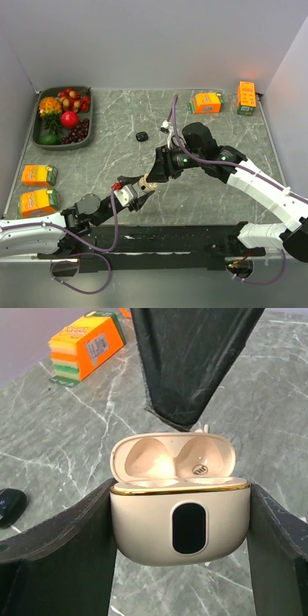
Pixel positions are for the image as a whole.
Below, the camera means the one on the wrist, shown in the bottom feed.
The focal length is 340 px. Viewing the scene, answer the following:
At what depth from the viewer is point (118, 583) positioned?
350 millimetres

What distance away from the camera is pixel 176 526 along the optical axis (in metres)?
0.118

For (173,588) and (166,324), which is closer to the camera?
(166,324)

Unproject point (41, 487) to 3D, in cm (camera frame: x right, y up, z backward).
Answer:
(-14.8, -3.4, -47.9)

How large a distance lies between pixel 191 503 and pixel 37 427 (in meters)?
0.513

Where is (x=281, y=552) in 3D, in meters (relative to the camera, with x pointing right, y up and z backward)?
(0.032, -0.022, -0.081)

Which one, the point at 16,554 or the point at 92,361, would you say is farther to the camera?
the point at 92,361

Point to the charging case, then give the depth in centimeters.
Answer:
(182, 535), 11.9 centimeters

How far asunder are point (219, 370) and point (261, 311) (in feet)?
0.067

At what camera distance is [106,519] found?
120 mm

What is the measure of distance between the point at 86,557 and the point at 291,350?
0.548 m

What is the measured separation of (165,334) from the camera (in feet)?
0.297

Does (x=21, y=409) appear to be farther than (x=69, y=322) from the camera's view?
No

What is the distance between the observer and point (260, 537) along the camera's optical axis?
10.7 cm

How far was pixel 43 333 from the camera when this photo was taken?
29.19 inches

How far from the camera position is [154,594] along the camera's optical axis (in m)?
0.331

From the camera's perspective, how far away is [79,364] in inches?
24.94

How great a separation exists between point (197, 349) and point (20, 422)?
1.862 ft
